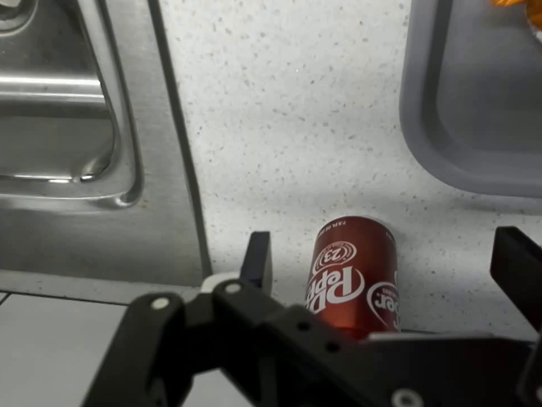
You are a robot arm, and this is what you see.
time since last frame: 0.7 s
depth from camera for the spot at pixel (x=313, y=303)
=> around 232 mm
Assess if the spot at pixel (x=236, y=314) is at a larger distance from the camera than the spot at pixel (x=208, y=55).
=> no
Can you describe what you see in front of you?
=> I'm looking down at a pale speckled countertop with a dark red Dr Pepper can lying between my black gripper fingers. A stainless steel sink is on the left, and part of a grey tray is at the upper right. Something orange is just visible in the corner of the tray.
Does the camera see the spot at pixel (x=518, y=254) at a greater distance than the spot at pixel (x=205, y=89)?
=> no
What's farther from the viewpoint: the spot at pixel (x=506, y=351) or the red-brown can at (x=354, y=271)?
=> the red-brown can at (x=354, y=271)
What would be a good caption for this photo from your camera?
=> A robot gripper reaches for a soda can on a counter beside a sink.
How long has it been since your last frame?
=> 0.7 seconds
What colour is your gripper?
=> Black
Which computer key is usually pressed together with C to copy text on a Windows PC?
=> The Ctrl key
